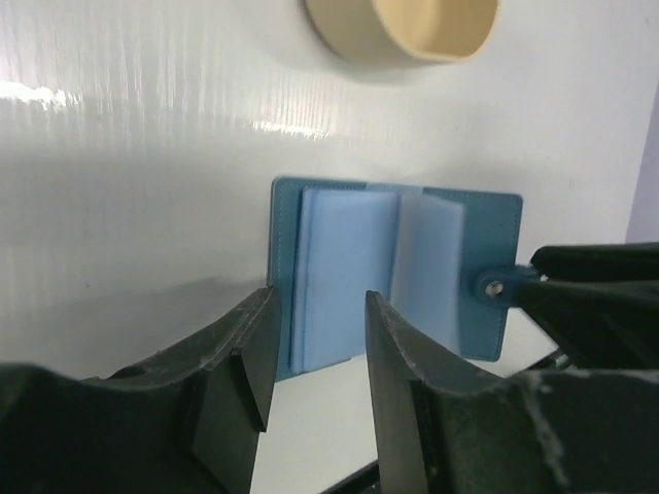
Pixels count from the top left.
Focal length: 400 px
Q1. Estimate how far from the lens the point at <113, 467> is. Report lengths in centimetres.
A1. Approx. 4.6 cm

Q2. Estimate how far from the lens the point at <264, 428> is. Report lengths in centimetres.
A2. Approx. 12.0 cm

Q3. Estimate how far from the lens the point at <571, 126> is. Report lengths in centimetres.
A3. Approx. 40.6 cm

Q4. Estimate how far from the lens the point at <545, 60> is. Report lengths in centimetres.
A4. Approx. 34.1 cm

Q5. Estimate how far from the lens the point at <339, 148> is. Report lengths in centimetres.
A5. Approx. 20.9 cm

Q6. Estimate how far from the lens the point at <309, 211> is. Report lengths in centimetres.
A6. Approx. 19.5 cm

